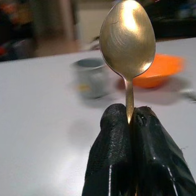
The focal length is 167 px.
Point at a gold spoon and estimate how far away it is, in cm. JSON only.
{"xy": [127, 45], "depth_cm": 12.0}
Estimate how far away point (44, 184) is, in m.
0.228
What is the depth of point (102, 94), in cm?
41.7
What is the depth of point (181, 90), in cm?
43.3
